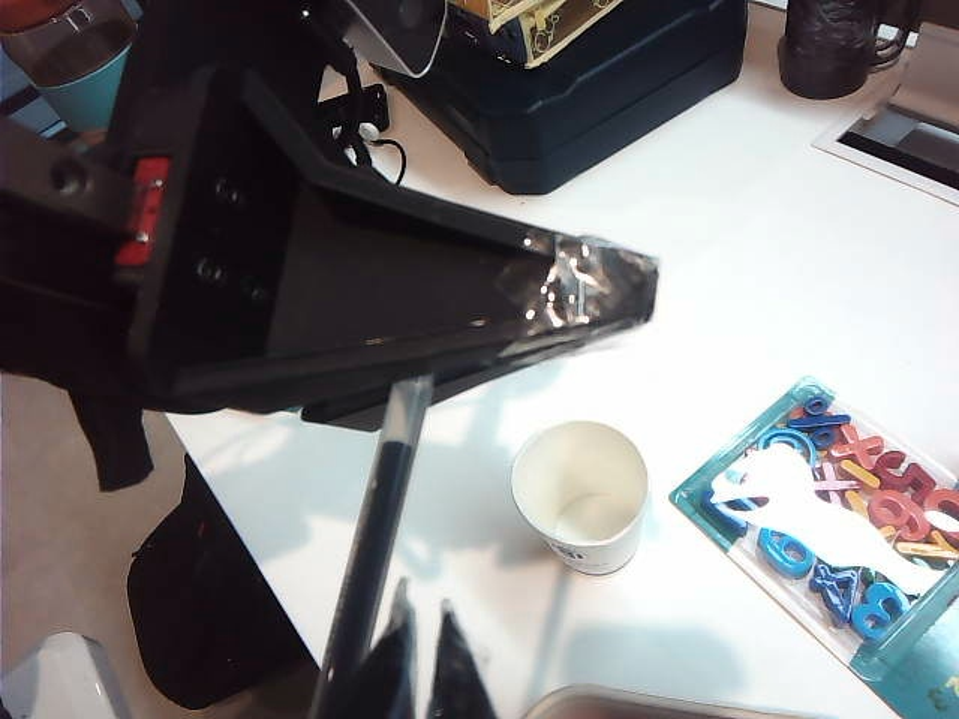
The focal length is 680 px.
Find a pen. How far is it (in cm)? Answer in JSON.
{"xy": [384, 508], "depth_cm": 12.5}
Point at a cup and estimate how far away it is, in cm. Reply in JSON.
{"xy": [580, 493], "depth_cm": 43.7}
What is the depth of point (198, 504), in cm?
119.8
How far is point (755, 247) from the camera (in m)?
0.531
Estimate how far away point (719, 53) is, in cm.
61.5
